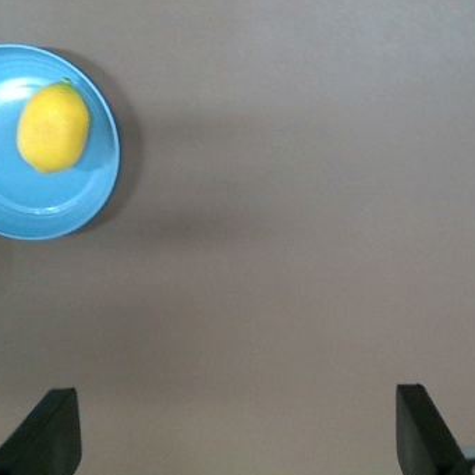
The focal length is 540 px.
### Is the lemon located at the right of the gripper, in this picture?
No

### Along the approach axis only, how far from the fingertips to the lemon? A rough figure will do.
Around 35 centimeters

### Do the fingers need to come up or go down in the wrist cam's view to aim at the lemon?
Up

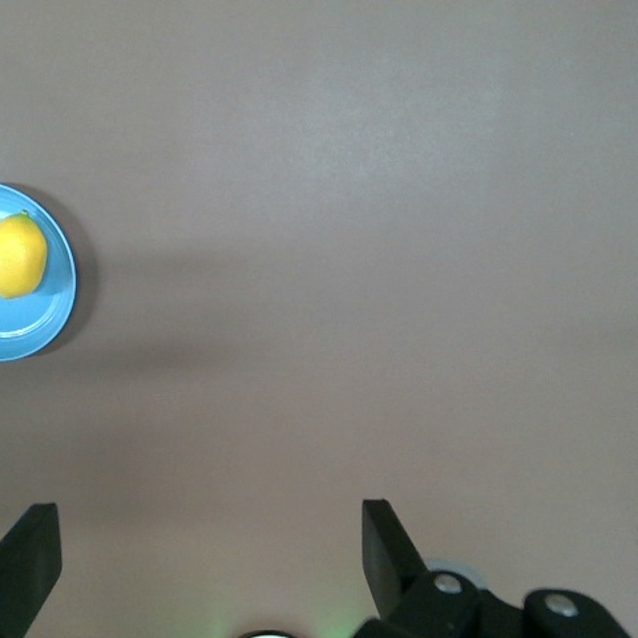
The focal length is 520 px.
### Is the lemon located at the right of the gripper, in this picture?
No

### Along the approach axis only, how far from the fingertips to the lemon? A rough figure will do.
Around 37 centimeters

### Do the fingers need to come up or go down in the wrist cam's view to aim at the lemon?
Up

